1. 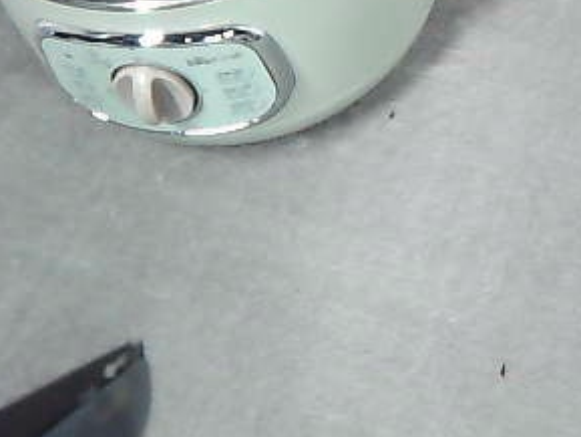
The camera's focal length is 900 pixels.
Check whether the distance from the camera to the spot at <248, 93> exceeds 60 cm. no
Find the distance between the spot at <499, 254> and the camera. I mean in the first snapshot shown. about 46.1 cm
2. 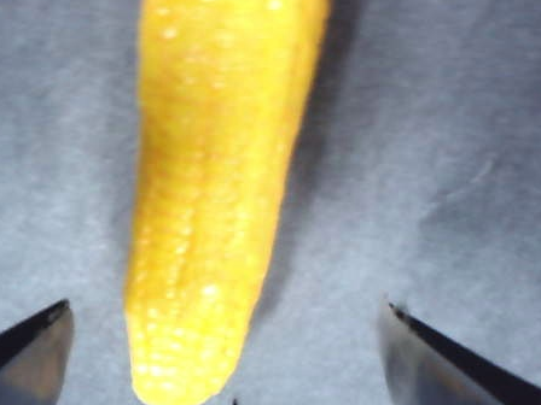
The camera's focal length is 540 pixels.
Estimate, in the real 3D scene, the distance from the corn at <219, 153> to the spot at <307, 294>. about 6.1 cm
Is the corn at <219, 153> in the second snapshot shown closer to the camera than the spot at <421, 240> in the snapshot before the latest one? yes
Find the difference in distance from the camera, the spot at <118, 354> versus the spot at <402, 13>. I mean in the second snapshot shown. about 3.0 cm
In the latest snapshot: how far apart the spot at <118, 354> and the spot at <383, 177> about 9.8 cm
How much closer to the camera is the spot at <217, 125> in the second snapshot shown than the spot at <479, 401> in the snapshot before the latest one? 31.2 cm
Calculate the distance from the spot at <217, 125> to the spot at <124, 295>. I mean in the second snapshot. about 5.3 cm
